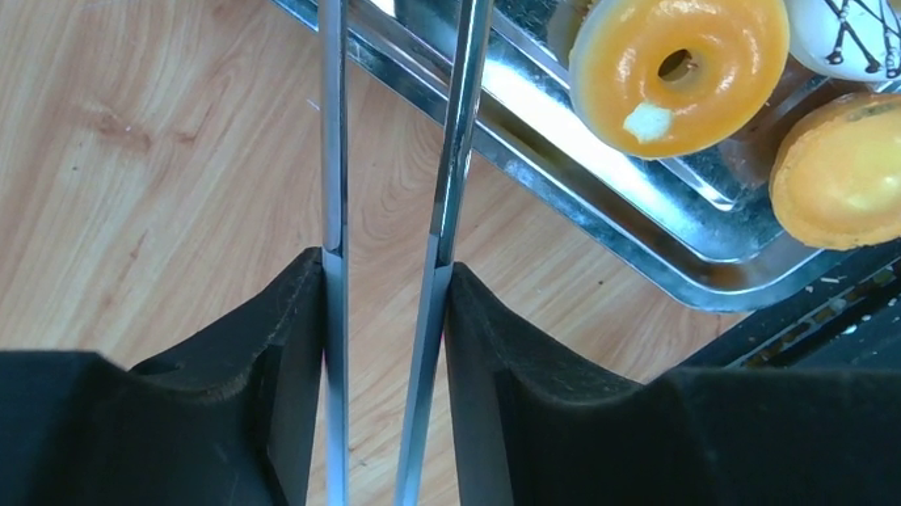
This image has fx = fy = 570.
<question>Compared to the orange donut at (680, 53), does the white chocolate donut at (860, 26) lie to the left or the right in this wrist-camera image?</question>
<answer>Right</answer>
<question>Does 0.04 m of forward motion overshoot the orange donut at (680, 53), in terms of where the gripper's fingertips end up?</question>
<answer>No</answer>
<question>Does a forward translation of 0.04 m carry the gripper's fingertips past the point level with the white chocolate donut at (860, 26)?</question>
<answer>No</answer>
